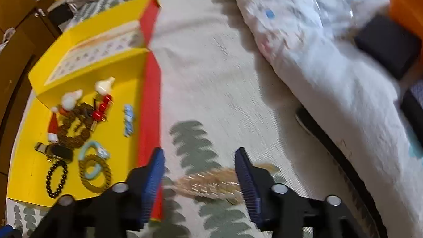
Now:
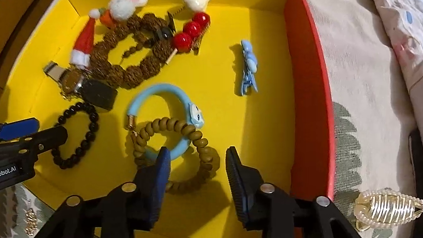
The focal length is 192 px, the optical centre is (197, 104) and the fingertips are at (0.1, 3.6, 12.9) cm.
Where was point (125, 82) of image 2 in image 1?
[75, 145]
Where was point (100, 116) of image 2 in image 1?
[68, 165]
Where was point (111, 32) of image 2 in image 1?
[66, 118]
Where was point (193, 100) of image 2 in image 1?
[102, 146]
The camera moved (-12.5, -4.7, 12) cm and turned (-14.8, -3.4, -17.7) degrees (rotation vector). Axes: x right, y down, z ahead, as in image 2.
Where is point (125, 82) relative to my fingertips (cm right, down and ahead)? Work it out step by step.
Same point in image 1: (75, 145)
Lens distortion: too large to triangulate
Depth by eye ≈ 16.6 cm
Right of the camera ≈ -6.5 cm
Down from the camera ≈ -2.0 cm
Offset = (right, down, depth) - fingertips = (-6.5, -2.0, 16.6) - (0.1, 3.6, 12.9) = (-6.6, -5.6, 3.7) cm
Would the fingertips close on that exact spot? no
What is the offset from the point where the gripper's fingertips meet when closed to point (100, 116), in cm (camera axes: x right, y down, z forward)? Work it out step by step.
Same point in image 1: (68, 165)
Lens distortion: too large to triangulate
Depth by eye ≈ 16.7 cm
Right of the camera ≈ -9.3 cm
Down from the camera ≈ 1.1 cm
Offset = (right, down, depth) - fingertips = (-9.3, 1.1, 16.7) - (0.1, 3.6, 12.9) = (-9.4, -2.5, 3.8) cm
Would the fingertips close on that exact spot? no
